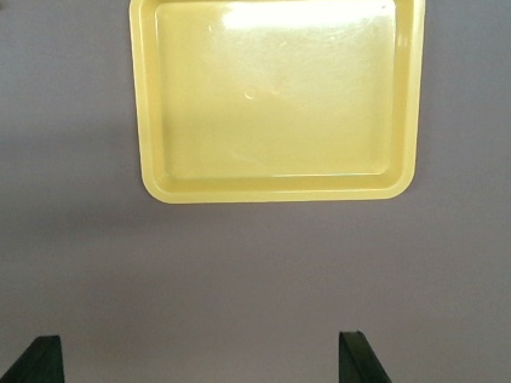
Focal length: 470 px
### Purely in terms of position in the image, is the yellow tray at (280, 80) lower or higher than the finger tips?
Higher

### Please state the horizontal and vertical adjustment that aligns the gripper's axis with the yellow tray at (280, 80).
Right by 7.3 cm; up by 12.1 cm

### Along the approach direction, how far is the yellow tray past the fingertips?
42.3 cm

